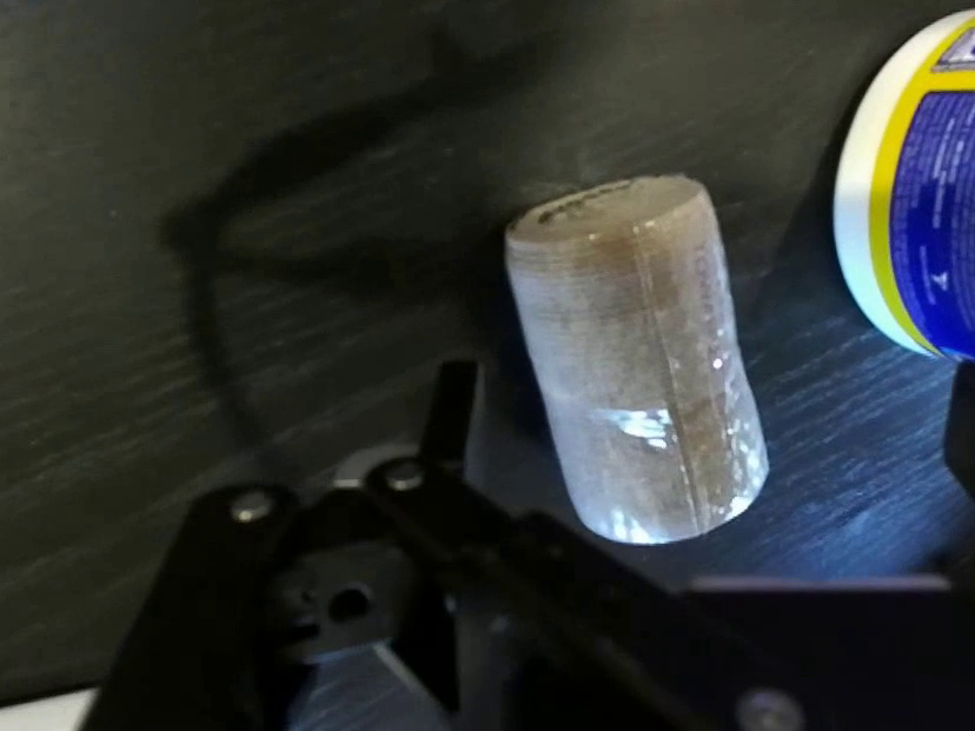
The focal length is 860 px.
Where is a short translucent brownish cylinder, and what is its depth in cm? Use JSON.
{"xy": [638, 367], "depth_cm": 19.1}
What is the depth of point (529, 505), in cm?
23.7
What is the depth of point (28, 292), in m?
0.181
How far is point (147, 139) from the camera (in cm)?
18.4
